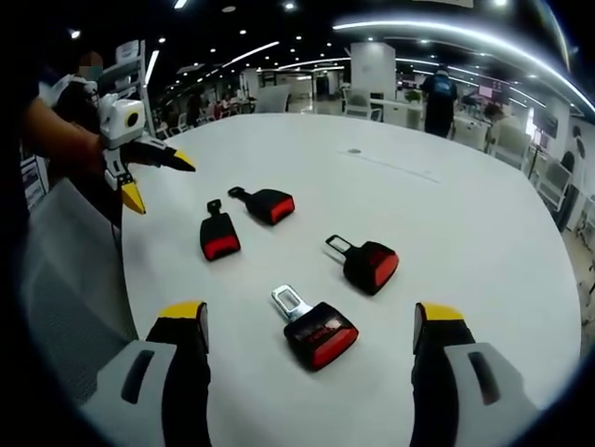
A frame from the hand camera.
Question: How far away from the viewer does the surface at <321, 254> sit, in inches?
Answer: roughly 9.3in

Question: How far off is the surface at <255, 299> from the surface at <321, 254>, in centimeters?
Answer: roughly 9.5cm

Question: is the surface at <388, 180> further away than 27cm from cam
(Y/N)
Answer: Y

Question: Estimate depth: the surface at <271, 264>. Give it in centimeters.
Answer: roughly 22.9cm

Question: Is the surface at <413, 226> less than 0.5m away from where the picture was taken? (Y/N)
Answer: Y

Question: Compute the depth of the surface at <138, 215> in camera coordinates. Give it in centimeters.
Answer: roughly 34.8cm

